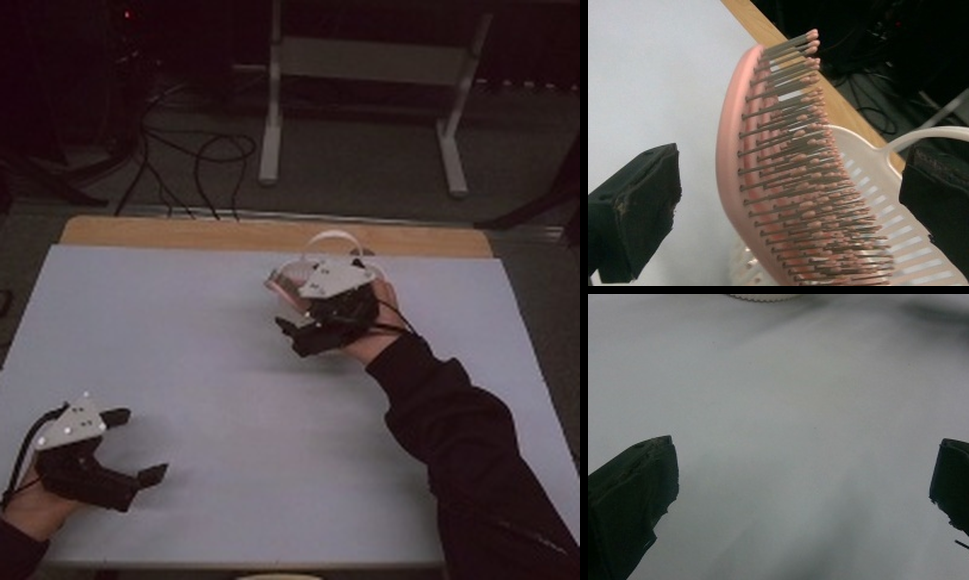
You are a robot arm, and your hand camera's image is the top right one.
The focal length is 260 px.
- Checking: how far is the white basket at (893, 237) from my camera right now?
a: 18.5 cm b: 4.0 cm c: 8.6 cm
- a
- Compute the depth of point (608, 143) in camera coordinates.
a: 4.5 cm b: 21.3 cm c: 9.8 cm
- b
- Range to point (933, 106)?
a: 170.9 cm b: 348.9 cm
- a
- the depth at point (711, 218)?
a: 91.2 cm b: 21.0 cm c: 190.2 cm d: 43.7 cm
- b
